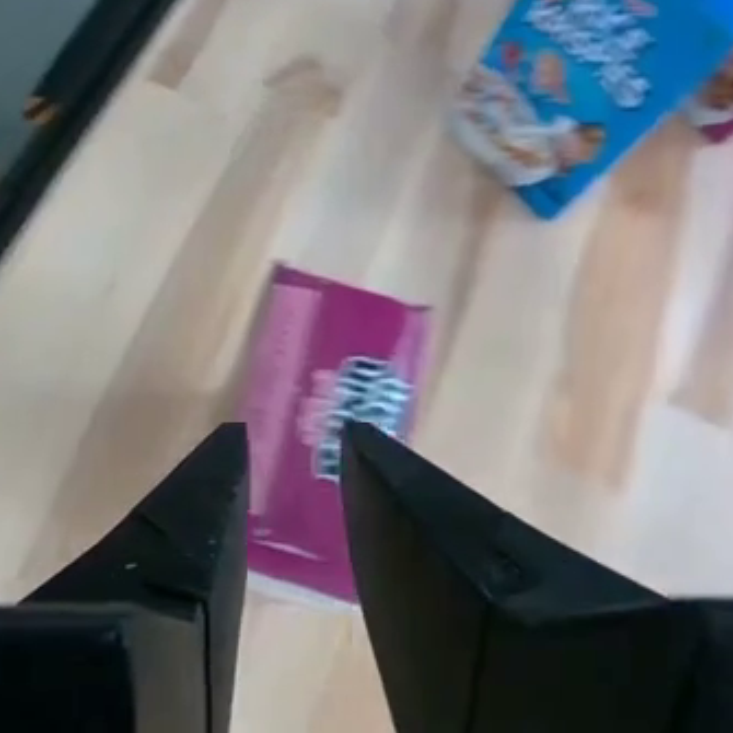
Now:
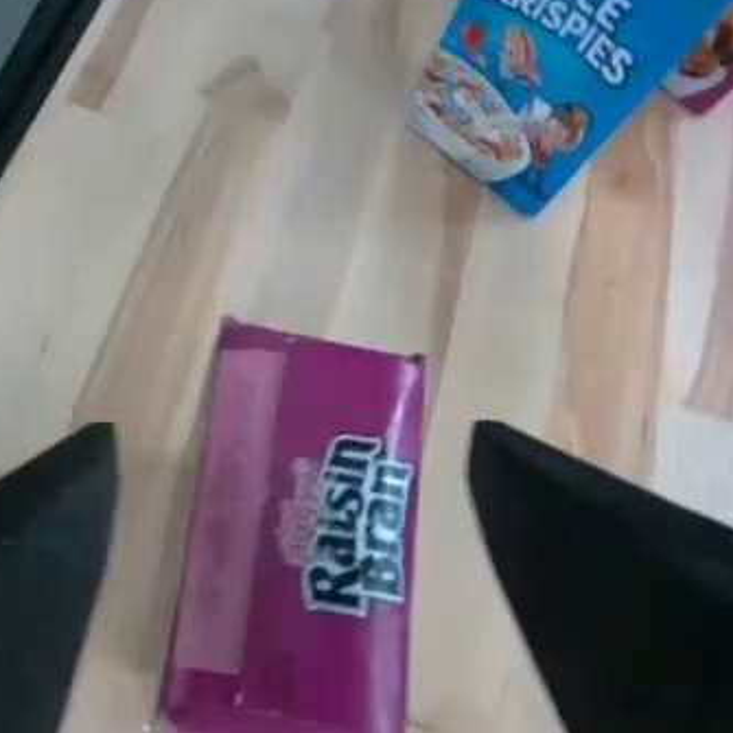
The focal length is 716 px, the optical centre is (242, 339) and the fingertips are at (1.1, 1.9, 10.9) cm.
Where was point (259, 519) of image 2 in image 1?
[287, 410]
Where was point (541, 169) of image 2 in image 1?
[561, 178]
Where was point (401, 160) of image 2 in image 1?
[437, 160]
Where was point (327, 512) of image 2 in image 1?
[338, 410]
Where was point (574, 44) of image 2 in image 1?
[599, 70]
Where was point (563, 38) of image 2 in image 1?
[590, 63]
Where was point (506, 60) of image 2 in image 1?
[537, 79]
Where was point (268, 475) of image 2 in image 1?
[297, 379]
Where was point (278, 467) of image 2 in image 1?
[305, 374]
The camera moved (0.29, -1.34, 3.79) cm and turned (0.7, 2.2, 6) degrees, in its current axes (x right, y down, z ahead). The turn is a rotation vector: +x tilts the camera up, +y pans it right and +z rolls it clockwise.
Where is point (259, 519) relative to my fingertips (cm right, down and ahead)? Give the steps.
Match in image 1: (287, 410)
Lens distortion: small
Corrected for the turn = (287, 410) rotated by (-0.7, -2.2, -6) degrees = (267, 415)
Shift in y = 415 - 519 = -104 px
Pixels from centre = 415 - 339 = 76 px
Depth = (focal length * move down - pixels from centre * move ahead) / shift = (716 * (-1.34) - 76 * 3.79) / (-104) = (-959.44 - 288.04) / (-104) = -1247.48 / (-104) = 12.0 cm
Right of the camera = (x - centre x) * depth / focal length = (259 - 242) * 12.0 / 716 = 0.3 cm
Down from the camera = (y - centre y) * depth / focal length = (519 - 339) * 12.0 / 716 = 3.0 cm
Offset = (right, down, depth) - fingertips = (0.3, 3.0, 12.0) - (1.1, 1.9, 10.9) = (-0.8, 1.1, 1.1) cm
Would the fingertips close on that exact spot? maybe
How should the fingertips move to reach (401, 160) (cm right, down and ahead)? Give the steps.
Match in image 1: (437, 160)
Lens distortion: small, but the shift is too small to rely on once the turn is undone
Depth ≈ 30.6 cm
Right of the camera = (x - centre x) * depth / focal length = (401 - 242) * 30.6 / 716 = 6.8 cm
Down from the camera = (y - centre y) * depth / focal length = (160 - 339) * 30.6 / 716 = -7.7 cm
Offset = (right, down, depth) - fingertips = (6.8, -7.7, 30.6) - (1.1, 1.9, 10.9) = (5.7, -9.6, 19.7) cm
Would the fingertips close on that exact spot? no
